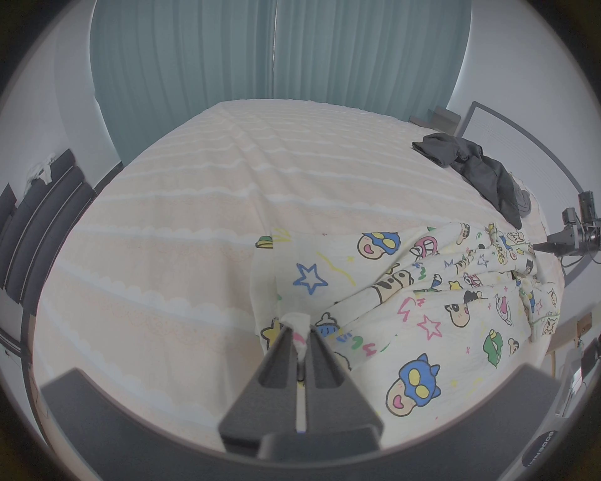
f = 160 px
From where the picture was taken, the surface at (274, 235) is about 13 cm away.
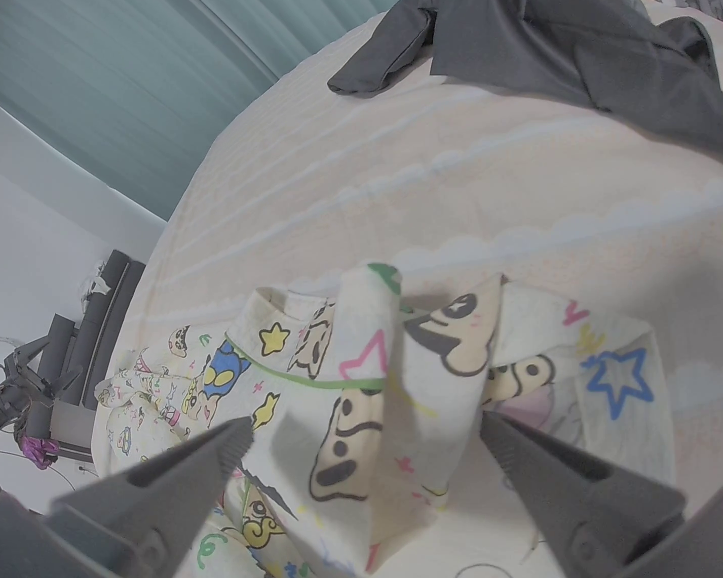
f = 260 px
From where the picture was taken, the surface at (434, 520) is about 8 cm away.
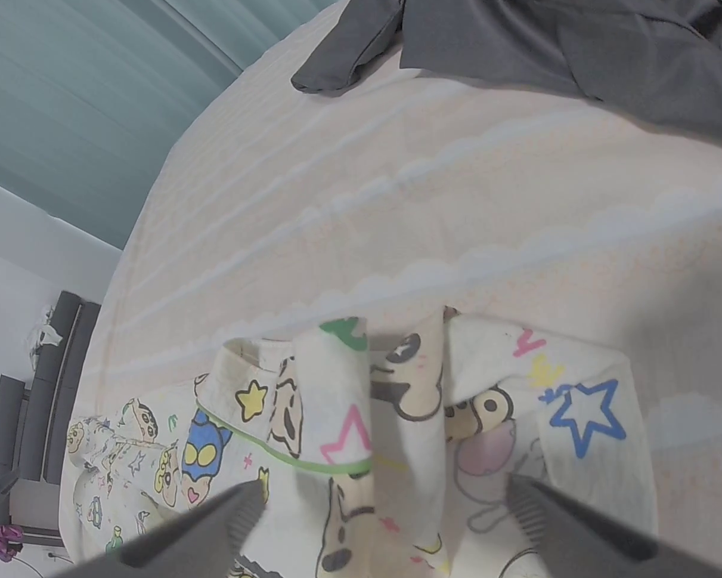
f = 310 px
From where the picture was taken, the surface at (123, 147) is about 138 cm away.
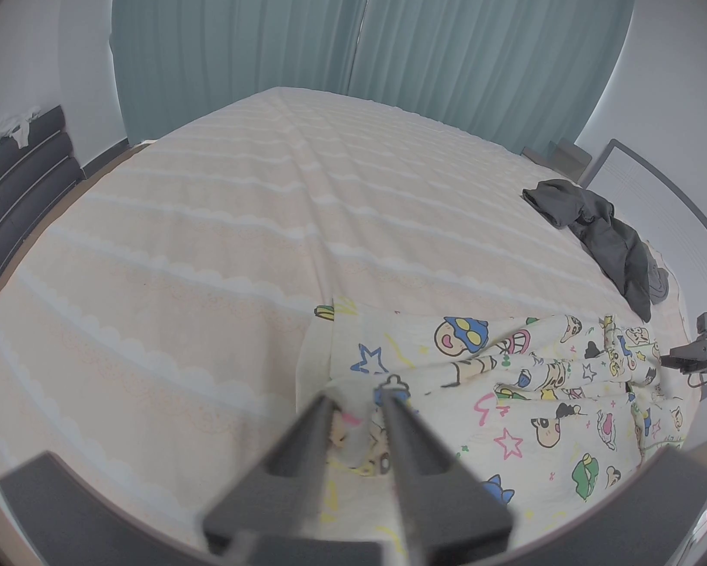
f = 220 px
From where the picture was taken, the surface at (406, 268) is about 22 cm away.
